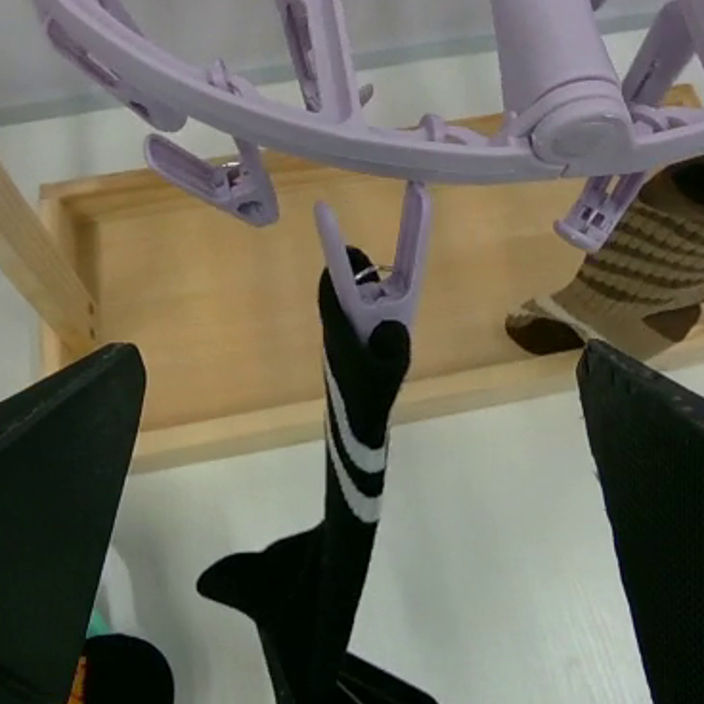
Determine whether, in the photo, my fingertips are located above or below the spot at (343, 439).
The fingertips appear above the spot at (343, 439) in the photo.

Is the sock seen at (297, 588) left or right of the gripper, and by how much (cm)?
Best guess: 2.1 cm to the left.

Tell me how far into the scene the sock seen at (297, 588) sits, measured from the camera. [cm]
Around 29.1 cm.

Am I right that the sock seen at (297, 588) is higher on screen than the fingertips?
No.

